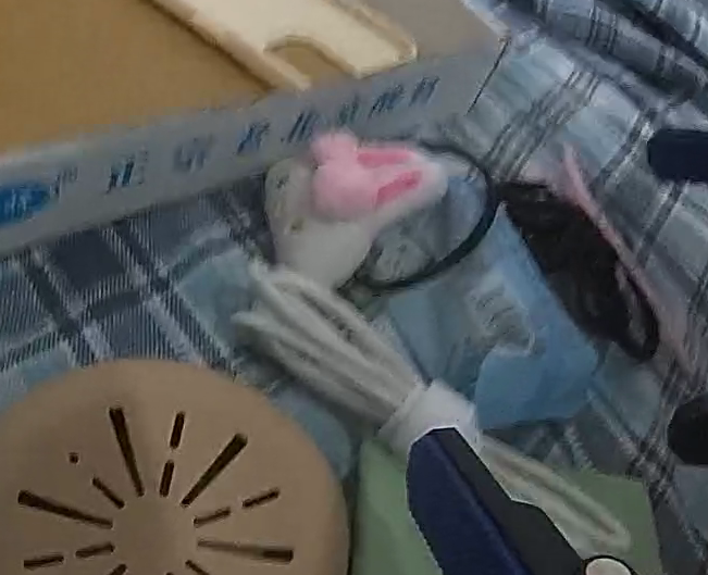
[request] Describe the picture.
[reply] A cluttered plaid cloth holds a box with blue lettering, a bundled white cable, a blue packet, a pink and white fluffy item on a black band, and a round tan object with slots.
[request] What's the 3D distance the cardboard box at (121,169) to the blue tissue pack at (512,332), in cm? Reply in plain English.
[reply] I get 10.2 centimetres.
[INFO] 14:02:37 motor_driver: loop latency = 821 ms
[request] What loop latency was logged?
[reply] 821 ms
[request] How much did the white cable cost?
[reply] Can't tell from the photo
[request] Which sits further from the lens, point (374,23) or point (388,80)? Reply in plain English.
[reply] Point (374,23) is further away.
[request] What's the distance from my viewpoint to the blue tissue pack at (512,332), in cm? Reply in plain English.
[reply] Around 15.7 centimetres.
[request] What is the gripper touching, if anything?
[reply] Possibly the bundled white cable; it's unclear
